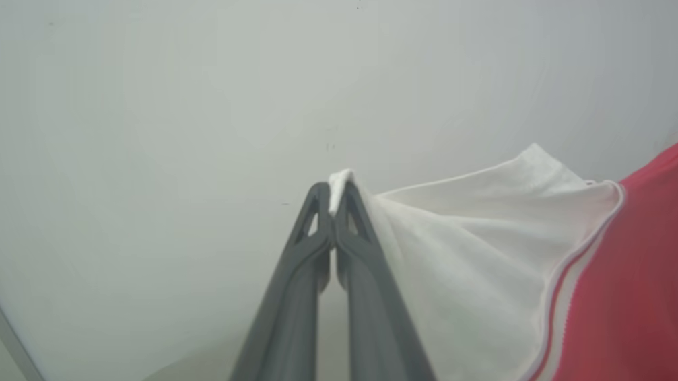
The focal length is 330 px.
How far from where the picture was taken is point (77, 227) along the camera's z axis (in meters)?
0.61

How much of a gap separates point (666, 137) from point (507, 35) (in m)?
0.42

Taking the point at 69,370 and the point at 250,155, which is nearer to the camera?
the point at 250,155

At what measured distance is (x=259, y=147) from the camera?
1.914ft

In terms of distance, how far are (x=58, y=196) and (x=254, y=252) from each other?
1.201 feet

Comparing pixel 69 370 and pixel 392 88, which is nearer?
pixel 392 88

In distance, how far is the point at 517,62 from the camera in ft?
1.86

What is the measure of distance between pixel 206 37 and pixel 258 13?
0.307 feet

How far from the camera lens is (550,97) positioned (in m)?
0.59

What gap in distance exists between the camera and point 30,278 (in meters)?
0.63

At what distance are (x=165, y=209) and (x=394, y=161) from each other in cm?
43.2

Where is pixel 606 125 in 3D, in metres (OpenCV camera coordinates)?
(0.529, -0.127, 0.616)

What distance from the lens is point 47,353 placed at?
69.1cm

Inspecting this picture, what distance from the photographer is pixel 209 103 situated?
554 mm

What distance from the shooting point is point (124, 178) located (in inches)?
22.98

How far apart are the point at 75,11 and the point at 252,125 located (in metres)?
0.33

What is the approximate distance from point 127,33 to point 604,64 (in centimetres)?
84.6

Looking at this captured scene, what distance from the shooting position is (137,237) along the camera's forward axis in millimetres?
621

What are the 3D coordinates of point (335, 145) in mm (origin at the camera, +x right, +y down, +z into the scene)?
(-7, -81, 592)

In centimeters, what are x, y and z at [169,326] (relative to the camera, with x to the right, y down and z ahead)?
(-34.9, 27.9, 68.8)

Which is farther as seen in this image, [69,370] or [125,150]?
[69,370]
